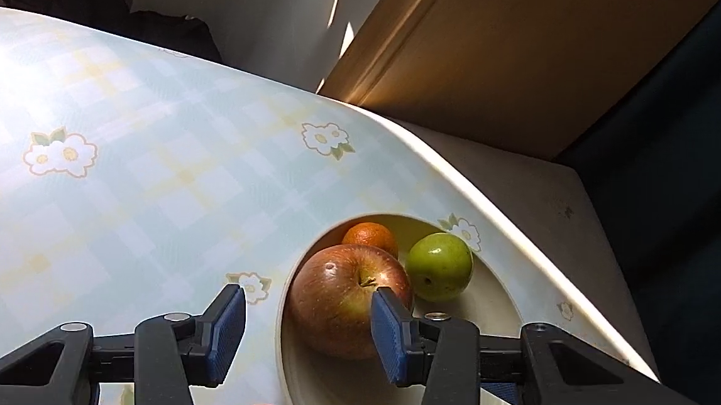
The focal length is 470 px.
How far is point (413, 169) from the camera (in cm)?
39.9
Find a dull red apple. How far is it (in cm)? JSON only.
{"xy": [331, 291], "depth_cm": 22.0}
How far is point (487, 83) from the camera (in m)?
0.437
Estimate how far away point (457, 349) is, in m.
0.086
